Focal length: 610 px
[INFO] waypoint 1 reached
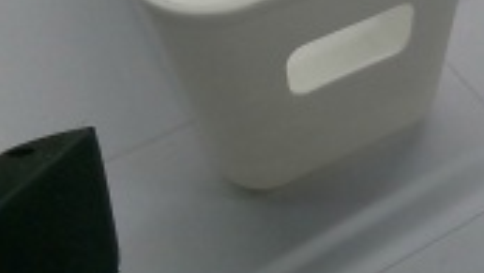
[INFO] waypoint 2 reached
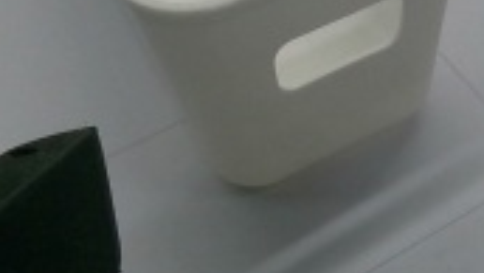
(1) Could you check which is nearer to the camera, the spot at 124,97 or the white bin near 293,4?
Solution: The white bin near 293,4
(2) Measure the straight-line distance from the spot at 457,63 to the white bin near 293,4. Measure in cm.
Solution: 11.6 cm
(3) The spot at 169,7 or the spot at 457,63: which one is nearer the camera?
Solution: The spot at 169,7
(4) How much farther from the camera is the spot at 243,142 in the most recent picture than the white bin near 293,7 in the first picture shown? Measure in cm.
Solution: 4.2 cm
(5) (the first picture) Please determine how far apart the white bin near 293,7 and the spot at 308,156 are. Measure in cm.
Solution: 7.1 cm
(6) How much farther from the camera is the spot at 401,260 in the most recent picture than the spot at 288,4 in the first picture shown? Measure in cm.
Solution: 4.8 cm
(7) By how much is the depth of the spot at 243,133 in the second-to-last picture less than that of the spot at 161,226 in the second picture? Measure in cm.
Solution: 3.5 cm
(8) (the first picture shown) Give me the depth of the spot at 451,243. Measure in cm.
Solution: 20.0 cm
